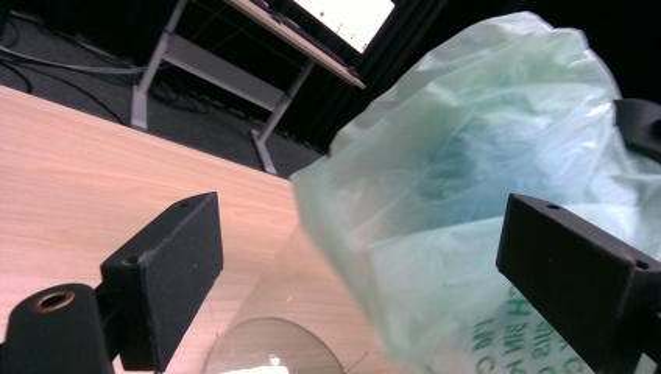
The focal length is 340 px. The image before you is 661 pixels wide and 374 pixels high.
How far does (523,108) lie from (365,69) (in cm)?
263.0

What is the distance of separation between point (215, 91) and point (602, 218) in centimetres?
259.3

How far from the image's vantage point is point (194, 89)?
2.37 metres

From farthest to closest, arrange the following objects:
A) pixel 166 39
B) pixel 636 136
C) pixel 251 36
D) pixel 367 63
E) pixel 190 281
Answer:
1. pixel 367 63
2. pixel 251 36
3. pixel 166 39
4. pixel 636 136
5. pixel 190 281

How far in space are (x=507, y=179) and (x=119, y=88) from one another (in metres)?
2.11

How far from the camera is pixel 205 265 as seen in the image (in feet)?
0.27

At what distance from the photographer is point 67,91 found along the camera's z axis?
4.970 ft

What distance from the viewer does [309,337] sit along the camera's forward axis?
325 mm

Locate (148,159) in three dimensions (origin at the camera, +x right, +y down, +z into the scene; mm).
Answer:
(-208, -31, 385)

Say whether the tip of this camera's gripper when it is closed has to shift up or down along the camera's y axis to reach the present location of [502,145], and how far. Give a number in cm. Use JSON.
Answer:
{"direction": "up", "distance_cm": 2.8}

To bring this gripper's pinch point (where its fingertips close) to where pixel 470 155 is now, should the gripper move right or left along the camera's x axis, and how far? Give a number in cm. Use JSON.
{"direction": "right", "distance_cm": 6.2}

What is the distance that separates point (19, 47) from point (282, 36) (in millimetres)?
1195

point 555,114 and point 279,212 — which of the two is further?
point 279,212

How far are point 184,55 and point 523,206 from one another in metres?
2.08

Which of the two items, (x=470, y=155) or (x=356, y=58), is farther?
(x=356, y=58)

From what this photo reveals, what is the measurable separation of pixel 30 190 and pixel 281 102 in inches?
82.64

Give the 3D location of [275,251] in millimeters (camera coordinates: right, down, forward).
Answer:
(-65, 75, 396)

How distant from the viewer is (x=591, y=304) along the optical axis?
72 mm

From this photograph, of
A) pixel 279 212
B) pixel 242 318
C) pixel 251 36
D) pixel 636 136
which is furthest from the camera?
pixel 251 36

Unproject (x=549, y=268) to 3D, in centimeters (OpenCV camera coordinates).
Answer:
(5.4, 2.0, 8.3)

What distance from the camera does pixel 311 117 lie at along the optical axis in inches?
115.50

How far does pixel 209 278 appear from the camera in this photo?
86mm

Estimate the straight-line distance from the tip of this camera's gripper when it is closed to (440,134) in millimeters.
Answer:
90

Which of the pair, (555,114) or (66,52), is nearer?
(555,114)

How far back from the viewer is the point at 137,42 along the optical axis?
2.04m

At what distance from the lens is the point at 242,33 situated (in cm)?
217.9

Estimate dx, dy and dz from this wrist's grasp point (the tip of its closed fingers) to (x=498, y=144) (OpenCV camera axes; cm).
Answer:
(7.5, -2.9, 5.6)
